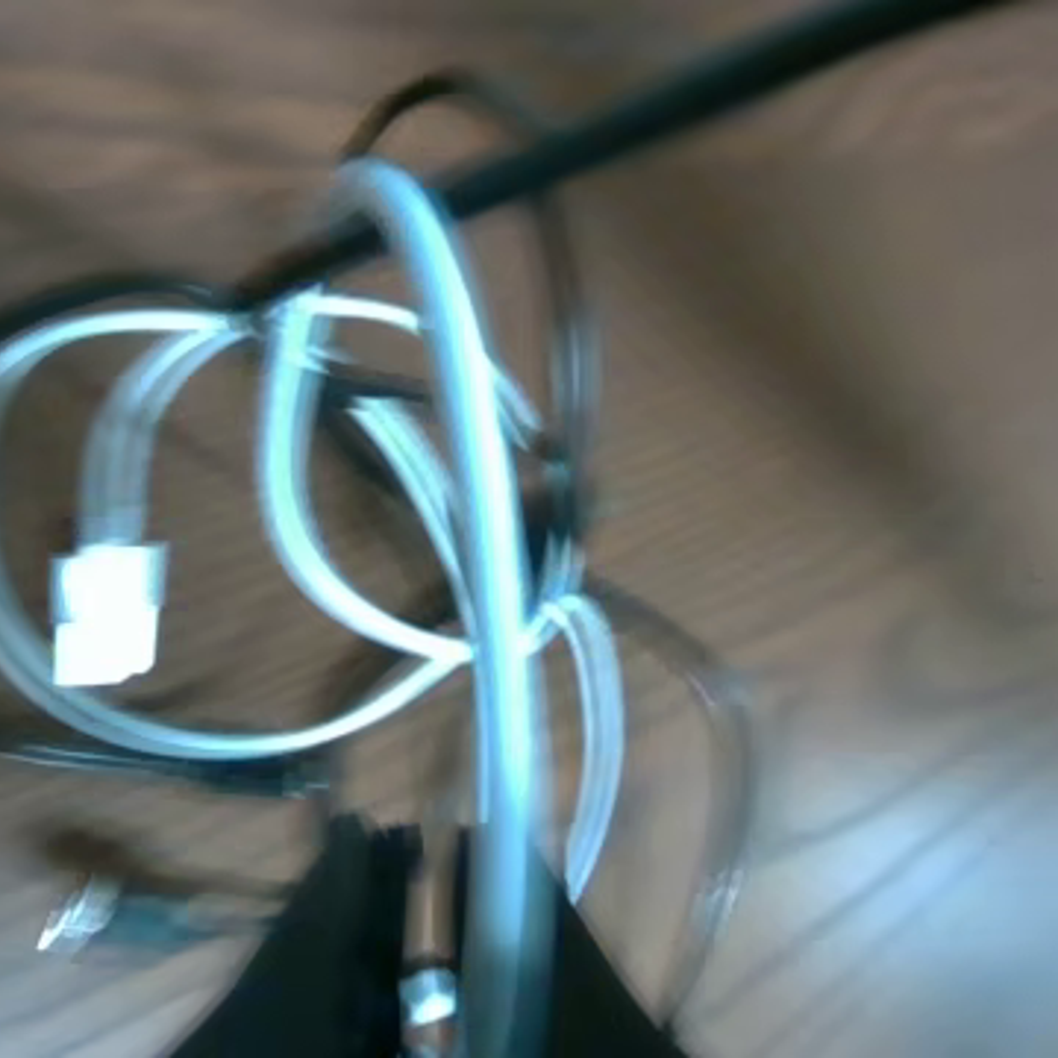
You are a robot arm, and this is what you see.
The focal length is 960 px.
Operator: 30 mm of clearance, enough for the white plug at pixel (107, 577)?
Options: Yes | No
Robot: Yes
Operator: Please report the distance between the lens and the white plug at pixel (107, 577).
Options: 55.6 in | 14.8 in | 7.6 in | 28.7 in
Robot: 7.6 in
